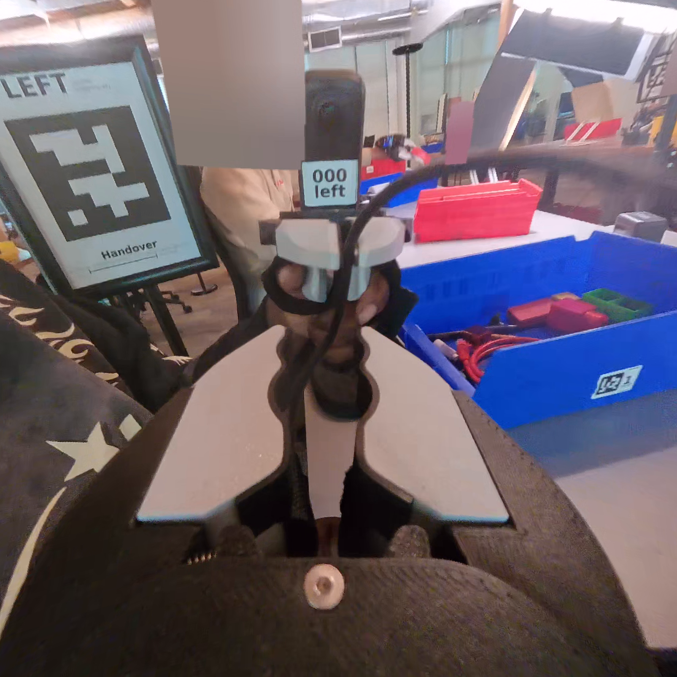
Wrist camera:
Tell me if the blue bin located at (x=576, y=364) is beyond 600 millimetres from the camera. nope
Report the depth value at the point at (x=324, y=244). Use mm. That's 133 millimetres.
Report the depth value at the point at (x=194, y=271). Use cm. About 57.8 centimetres.
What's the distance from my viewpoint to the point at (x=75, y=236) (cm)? It's roughly 49.1 centimetres from the lens.
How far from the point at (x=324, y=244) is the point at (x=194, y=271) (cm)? approx 51.2 centimetres
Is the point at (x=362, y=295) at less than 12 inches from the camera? yep
